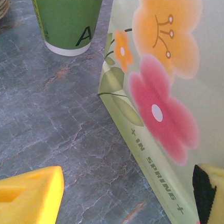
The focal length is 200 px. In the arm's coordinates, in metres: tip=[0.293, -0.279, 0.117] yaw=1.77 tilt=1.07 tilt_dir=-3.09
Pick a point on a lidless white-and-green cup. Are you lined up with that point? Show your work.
Lidless white-and-green cup: at (67, 12)
Going straight down, the gripper lands at: (96, 204)
Offset right in the picture ≈ -0.051 m
Offset up in the picture ≈ 0.158 m
Picture right, in the arm's axes = (cos(yaw), sin(yaw)) = (cos(1.77), sin(1.77)) = (-0.198, 0.980)
Picture up, in the arm's axes = (-sin(yaw), cos(yaw)) = (-0.980, -0.198)
Move = offset right · picture right + offset up · picture up = -0.051 · (-0.198, 0.980) + 0.158 · (-0.980, -0.198) = (-0.145, -0.081) m
Target = tip + move = (0.293, -0.279) + (-0.145, -0.081) = (0.148, -0.360) m
Length of the move = √((-0.145)² + (-0.081)²) = 0.166 m
Lined up (within 0.02 m)? 0.166 ≥ 0.02, so no
